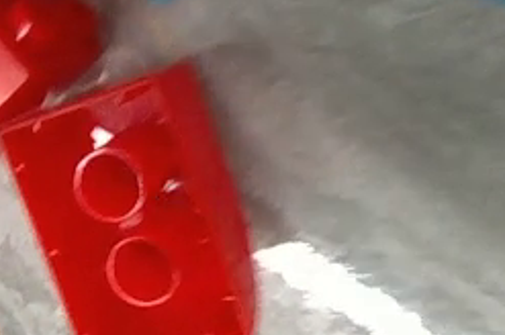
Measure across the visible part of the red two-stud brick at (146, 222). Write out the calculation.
True size ≈ 3.6 cm
Edges: (45, 260), (237, 190)
Size in pixels = sqrt((237 - 45)^2 + (260 - 190)^2) = 204 px
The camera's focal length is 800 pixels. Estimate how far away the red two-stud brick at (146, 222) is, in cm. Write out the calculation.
Distance from the camera = focal length * true size / size in pixels = 800 * 3.6 / 204 = 14.1 cm
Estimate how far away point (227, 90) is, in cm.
15.3
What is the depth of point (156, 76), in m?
0.13
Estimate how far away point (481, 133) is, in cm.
14.6
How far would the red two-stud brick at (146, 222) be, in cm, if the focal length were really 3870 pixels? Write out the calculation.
Distance from the camera = focal length * true size / size in pixels = 3870 * 3.6 / 204 = 68.3 cm
